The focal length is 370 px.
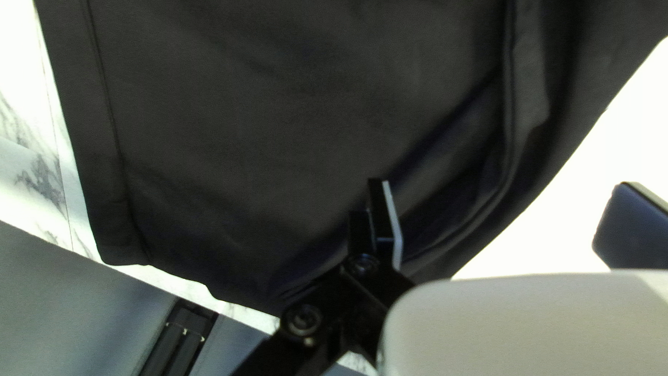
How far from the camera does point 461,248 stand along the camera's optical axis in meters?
0.254

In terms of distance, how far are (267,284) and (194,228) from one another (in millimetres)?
88

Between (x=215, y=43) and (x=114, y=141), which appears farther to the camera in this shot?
(x=114, y=141)

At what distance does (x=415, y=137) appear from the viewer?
221 mm

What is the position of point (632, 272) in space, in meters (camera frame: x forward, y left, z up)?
(0.079, -0.062, -0.016)

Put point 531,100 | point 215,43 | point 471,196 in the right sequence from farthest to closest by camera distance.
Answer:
point 471,196 → point 215,43 → point 531,100

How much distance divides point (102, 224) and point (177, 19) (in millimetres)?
225

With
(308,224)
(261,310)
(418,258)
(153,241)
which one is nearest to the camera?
(418,258)

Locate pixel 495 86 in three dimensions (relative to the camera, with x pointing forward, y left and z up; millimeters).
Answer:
(188, -80, 55)

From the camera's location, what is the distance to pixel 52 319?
0.407 metres

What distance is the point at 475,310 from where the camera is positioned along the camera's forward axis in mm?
71

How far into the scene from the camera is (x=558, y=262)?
0.268 meters

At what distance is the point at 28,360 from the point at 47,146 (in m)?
0.232

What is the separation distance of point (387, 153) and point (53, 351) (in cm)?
40.8

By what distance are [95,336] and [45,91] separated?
274 mm

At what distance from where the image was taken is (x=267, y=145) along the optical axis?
9.90 inches

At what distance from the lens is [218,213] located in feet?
1.024

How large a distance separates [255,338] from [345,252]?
0.842 feet

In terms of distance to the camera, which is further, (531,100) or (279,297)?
(279,297)

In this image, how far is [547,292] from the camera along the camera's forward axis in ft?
0.241

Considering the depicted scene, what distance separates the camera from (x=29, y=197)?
369mm

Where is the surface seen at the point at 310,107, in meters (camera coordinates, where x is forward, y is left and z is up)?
(0.224, 0.015, 0.053)
